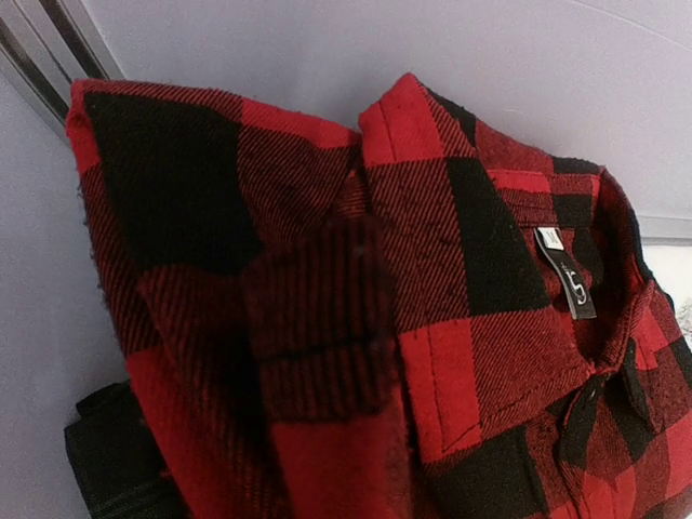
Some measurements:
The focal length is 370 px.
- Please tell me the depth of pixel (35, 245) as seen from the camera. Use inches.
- It's 4.8 in away.
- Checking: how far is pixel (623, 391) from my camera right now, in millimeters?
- Depth: 115 mm.
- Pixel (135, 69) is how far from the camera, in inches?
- 4.9 in.
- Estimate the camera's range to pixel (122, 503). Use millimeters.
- Maybe 111 mm.
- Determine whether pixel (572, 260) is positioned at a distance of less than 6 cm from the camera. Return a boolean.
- false
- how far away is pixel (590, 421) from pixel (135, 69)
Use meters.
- The distance is about 0.232 m.
